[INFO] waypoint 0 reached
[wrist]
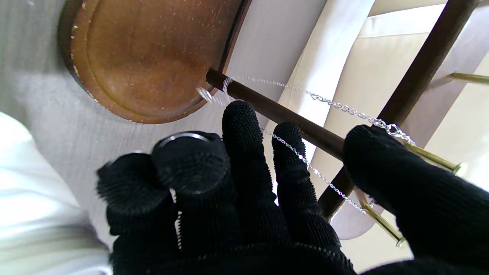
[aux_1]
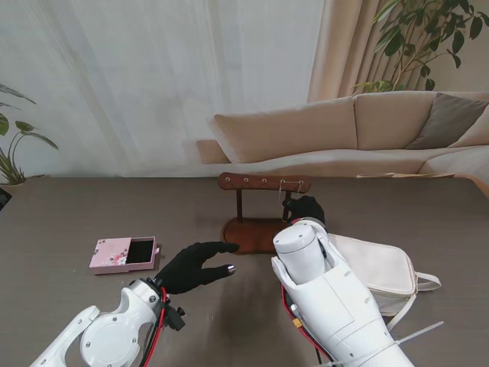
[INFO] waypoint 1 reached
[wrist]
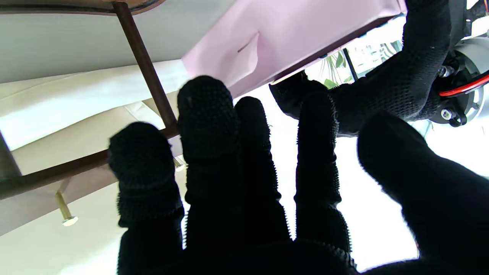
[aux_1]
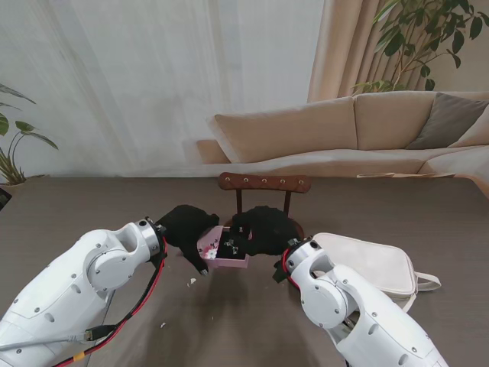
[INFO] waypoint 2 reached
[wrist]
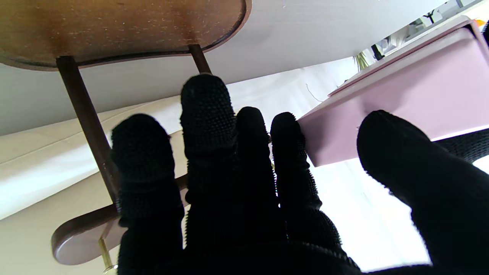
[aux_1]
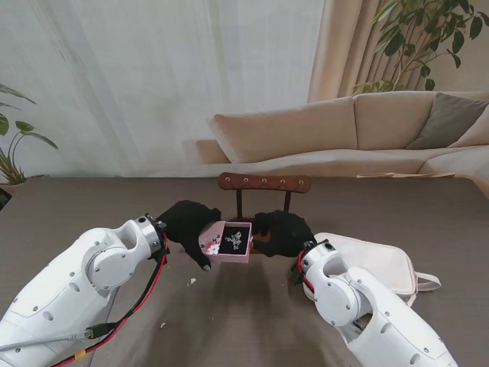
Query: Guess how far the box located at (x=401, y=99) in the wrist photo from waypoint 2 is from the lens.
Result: 9.1 centimeters.
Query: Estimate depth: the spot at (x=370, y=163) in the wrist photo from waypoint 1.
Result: 6.8 centimeters.
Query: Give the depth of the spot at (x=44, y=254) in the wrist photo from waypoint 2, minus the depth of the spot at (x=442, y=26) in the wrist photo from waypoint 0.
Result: 22.5 centimeters.
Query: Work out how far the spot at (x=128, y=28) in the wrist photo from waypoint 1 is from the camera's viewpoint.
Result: 22.0 centimeters.
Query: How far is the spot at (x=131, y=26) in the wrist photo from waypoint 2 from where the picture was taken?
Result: 18.8 centimeters.
